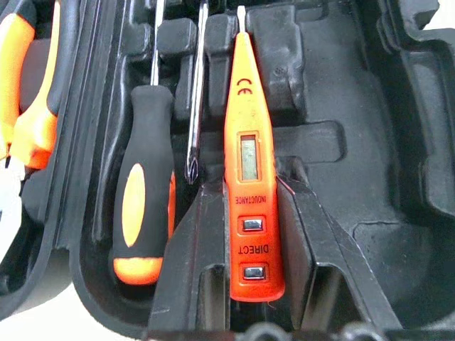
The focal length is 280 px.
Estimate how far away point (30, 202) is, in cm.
11.0
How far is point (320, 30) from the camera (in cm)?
13.3
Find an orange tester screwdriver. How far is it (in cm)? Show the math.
Pixel: (250, 163)
Endpoints: (225, 155), (273, 152)
Size in the image = √((273 - 225)² + (155 - 152)²) = 48 px
Real size ≈ 1.6 cm
Distance from the camera = focal length × real size / size in the image = 280 × 1.6 / 48 = 9.3 cm
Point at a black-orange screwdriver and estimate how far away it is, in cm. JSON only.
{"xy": [143, 214], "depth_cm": 10.3}
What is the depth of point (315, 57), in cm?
12.9
